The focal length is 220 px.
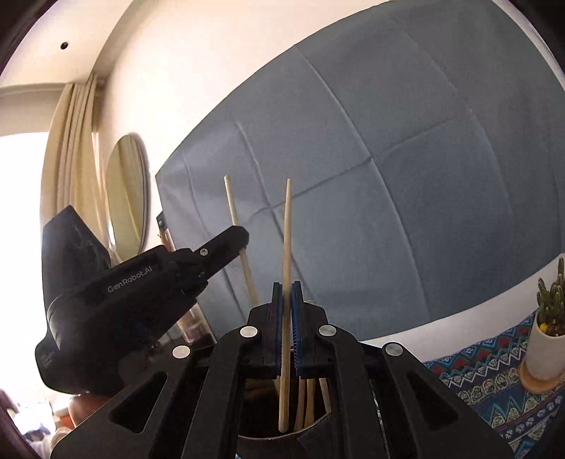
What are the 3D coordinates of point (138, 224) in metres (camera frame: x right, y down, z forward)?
(-0.563, -0.043, 0.719)

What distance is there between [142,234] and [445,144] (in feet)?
3.05

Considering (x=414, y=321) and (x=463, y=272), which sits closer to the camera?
(x=463, y=272)

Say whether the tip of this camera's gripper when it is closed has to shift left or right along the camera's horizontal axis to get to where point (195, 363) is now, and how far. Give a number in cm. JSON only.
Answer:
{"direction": "left", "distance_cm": 3.2}

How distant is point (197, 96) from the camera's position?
19.13 inches

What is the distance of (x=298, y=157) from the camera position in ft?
1.23

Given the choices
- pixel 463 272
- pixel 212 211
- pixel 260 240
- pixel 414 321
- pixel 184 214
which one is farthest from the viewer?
pixel 184 214

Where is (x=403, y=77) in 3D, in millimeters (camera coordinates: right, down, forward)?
(207, -267, 253)

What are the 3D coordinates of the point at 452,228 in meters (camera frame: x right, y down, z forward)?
(0.266, -0.010, 0.262)

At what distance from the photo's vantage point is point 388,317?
33.7cm

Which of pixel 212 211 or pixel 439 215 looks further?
pixel 212 211

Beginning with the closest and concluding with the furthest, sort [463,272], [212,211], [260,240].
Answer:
1. [463,272]
2. [260,240]
3. [212,211]

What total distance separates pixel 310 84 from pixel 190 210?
428mm

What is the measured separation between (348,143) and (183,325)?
2.138ft

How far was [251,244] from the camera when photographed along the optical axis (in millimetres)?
456

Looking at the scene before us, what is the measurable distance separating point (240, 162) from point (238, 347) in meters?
0.43

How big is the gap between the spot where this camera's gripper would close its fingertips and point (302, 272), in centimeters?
28.3

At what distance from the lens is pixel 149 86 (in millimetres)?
623

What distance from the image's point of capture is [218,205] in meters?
0.49

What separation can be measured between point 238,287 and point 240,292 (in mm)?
14

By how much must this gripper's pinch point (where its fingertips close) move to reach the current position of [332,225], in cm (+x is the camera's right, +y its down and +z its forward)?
(8.6, -5.3, 23.5)

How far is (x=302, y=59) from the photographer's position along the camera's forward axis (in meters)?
0.33

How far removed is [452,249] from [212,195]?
1.663 ft

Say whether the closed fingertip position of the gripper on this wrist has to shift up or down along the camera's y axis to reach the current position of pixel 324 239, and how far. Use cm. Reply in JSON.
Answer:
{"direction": "up", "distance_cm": 2.8}

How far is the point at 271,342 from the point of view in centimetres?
7.7

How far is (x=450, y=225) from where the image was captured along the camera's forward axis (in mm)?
263

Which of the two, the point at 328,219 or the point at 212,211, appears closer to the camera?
the point at 328,219
